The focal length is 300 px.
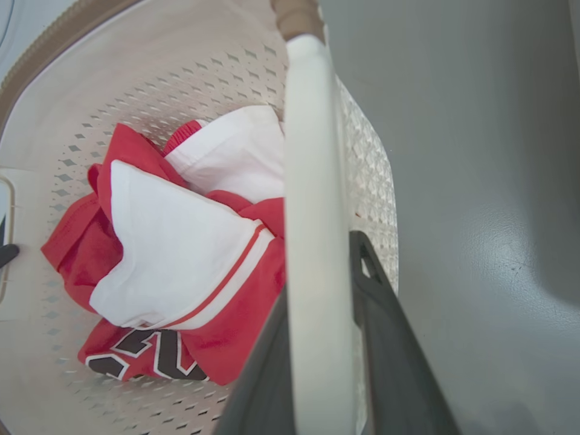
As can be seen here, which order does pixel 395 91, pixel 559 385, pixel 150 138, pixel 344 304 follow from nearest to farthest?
pixel 344 304, pixel 559 385, pixel 395 91, pixel 150 138

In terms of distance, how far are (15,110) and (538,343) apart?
362 millimetres

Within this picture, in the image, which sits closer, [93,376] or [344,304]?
[344,304]

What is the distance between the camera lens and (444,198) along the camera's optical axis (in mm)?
174

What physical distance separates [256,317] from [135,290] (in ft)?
0.345

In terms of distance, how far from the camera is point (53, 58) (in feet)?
0.587

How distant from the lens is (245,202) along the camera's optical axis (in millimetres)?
206

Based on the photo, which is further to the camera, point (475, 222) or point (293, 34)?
point (475, 222)

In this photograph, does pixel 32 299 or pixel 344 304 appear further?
pixel 32 299

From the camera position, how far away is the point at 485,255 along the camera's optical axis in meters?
0.159

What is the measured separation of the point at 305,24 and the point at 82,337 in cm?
29.0

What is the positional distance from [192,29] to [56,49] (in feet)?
0.282

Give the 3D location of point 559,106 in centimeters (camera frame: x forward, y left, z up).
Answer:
(14.3, -15.0, 6.2)

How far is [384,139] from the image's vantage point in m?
0.200

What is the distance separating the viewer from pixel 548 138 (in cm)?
14.5

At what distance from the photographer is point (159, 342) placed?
0.233 metres

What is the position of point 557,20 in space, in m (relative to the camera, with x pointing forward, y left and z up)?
(0.145, -0.154, 0.115)

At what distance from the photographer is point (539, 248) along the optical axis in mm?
144

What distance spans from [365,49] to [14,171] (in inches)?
11.07

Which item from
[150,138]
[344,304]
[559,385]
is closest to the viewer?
[344,304]

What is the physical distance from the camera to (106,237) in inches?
9.91

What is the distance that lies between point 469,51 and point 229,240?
0.196m

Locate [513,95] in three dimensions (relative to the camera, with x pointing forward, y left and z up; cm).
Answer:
(15.7, -13.2, 7.2)
